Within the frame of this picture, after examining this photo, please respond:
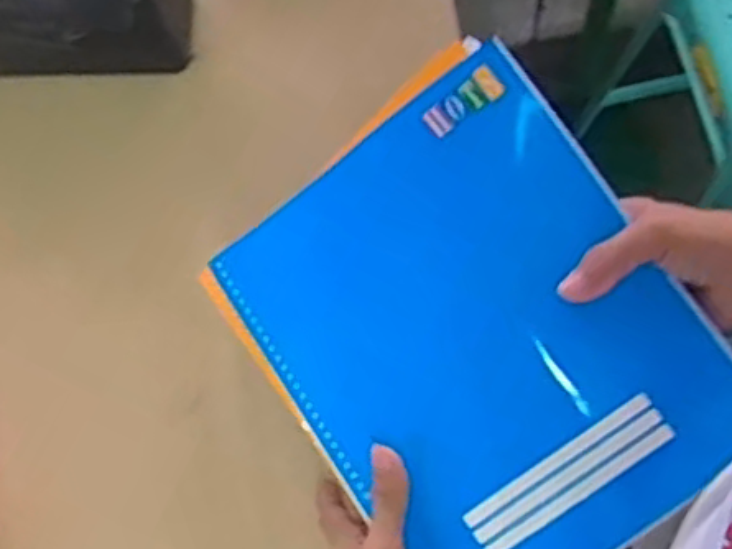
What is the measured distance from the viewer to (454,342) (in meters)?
0.512

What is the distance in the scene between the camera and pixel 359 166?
52.5 centimetres

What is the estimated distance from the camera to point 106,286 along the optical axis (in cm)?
74.9

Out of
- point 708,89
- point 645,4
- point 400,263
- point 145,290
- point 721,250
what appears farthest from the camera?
point 645,4

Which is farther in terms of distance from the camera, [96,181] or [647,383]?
[96,181]

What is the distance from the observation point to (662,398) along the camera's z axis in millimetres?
487

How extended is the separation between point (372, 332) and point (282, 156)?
0.990ft

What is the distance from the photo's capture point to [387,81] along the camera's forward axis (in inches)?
30.71

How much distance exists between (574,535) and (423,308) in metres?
0.143

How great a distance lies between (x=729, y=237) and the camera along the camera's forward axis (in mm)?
473

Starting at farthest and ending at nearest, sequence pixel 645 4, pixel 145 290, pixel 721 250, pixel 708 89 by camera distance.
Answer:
1. pixel 645 4
2. pixel 708 89
3. pixel 145 290
4. pixel 721 250

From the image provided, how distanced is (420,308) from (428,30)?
33.6 centimetres

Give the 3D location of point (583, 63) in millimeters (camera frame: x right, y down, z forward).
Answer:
(399, -388, 1763)

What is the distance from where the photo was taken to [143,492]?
2.211 ft

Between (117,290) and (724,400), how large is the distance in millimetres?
463

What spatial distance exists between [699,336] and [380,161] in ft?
0.625

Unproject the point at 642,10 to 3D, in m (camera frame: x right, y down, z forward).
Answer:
(0.468, -0.447, 1.624)

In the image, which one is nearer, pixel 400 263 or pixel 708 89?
pixel 400 263

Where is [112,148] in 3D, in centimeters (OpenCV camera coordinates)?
(-20.0, -9.9, 77.9)

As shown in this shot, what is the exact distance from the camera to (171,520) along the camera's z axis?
2.193ft

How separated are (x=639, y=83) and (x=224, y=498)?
4.074 ft

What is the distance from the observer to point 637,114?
1.715m
